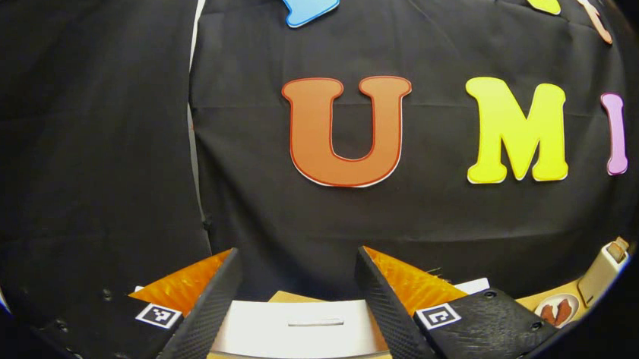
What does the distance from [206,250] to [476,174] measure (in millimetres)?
781

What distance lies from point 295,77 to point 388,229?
0.482 metres

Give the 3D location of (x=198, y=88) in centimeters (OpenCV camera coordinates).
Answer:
(-34.1, -28.5, 57.7)

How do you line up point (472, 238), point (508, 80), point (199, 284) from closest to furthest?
point (199, 284) → point (508, 80) → point (472, 238)

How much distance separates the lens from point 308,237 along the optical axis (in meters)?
0.597

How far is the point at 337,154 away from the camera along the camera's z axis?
0.557m

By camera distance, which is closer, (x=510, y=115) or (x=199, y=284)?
(x=199, y=284)

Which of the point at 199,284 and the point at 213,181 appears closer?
the point at 199,284

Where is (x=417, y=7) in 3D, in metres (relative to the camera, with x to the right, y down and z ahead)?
(0.258, -0.479, 0.423)

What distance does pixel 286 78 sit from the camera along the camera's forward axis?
55.7 centimetres

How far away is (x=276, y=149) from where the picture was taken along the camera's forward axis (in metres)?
0.582

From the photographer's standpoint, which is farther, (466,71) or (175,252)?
(175,252)

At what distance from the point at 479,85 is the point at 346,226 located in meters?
0.505

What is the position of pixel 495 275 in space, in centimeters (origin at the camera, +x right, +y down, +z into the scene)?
(51.2, 33.5, 51.9)

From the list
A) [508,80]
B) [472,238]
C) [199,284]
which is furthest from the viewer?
[472,238]

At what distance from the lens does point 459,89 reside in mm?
459

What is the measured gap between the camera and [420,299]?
9.2cm

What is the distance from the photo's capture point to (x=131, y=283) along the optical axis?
459 mm

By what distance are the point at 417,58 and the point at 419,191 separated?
13.94 inches

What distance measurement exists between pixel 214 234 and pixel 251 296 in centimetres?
26.9

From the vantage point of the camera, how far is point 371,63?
0.501 metres

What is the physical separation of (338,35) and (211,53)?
0.368 m

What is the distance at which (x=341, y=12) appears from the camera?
480 millimetres
